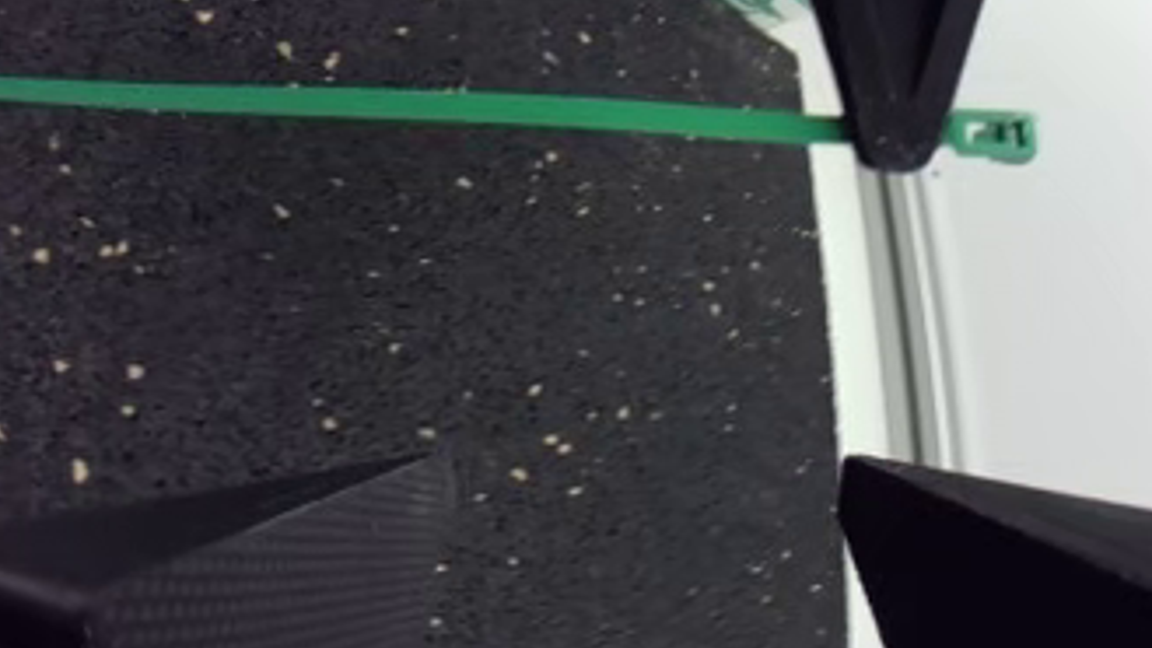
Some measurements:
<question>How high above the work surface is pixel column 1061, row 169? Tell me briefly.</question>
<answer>It's 4.9 inches up.</answer>
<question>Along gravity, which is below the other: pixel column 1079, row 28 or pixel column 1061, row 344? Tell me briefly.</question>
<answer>Pixel column 1061, row 344 is lower.</answer>
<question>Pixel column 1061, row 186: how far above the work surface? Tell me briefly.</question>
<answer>Its height is 4.7 inches.</answer>
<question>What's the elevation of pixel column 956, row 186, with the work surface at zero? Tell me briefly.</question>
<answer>Its height is 1.7 inches.</answer>
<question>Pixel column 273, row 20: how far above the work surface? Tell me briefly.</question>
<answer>It's 0.0 inches up.</answer>
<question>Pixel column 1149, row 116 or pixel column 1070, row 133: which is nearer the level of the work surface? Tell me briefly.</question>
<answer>It's pixel column 1070, row 133.</answer>
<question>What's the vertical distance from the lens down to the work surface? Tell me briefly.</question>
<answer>The camera is at 9.0 inches.</answer>
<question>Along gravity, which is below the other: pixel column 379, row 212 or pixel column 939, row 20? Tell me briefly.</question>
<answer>It's pixel column 379, row 212.</answer>
